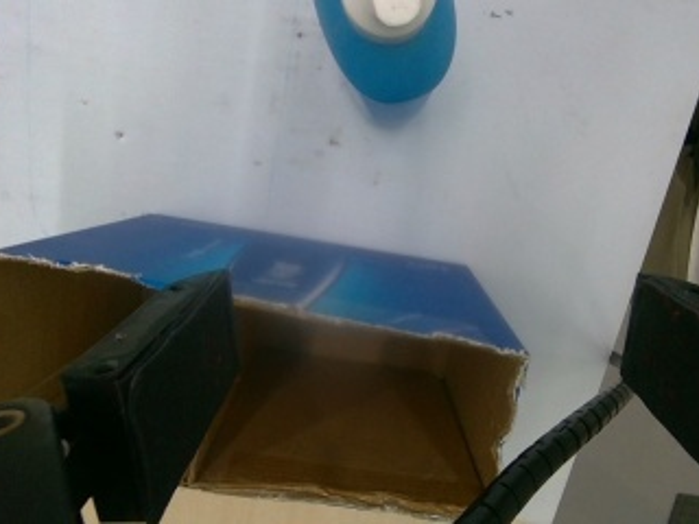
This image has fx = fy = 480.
(1) Find the distance between pixel x=695, y=448 and the camera.
1: 0.039 m
2: 0.076 m
Solution: 2
(2) How far is the bottle at pixel x=389, y=44 located from pixel x=695, y=448?
1: 0.146 m
2: 0.098 m
Solution: 1
(3) does the camera sit more than 0.08 m from the bottle at pixel x=389, y=44
1: No
2: Yes
Solution: 2
(4) Do you think pixel x=280, y=197 or pixel x=486, y=396 is closer to the camera?
1: pixel x=280, y=197
2: pixel x=486, y=396
Solution: 2
(5) Pixel x=221, y=498 and pixel x=322, y=311: which one is nearer to the camera?
1: pixel x=221, y=498
2: pixel x=322, y=311
Solution: 2
(6) what depth is pixel x=374, y=132 at
1: 0.354 m
2: 1.419 m
3: 0.893 m
4: 0.562 m
Solution: 1
(7) In the actual world, pixel x=593, y=112 is how far from pixel x=322, y=311?
1: 0.498 m
2: 0.271 m
3: 0.148 m
Solution: 2
(8) What depth would a depth sensor at the camera report for pixel x=593, y=112?
1: 0.604 m
2: 0.345 m
3: 1.059 m
Solution: 2
